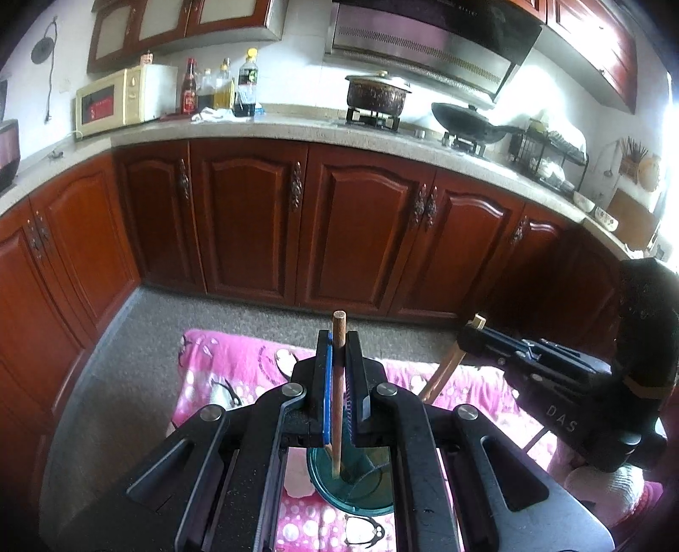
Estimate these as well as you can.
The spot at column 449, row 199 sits 31.2 inches from the camera.
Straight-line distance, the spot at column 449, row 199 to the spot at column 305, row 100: 33.2 inches.
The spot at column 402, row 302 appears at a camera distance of 42.7 inches.
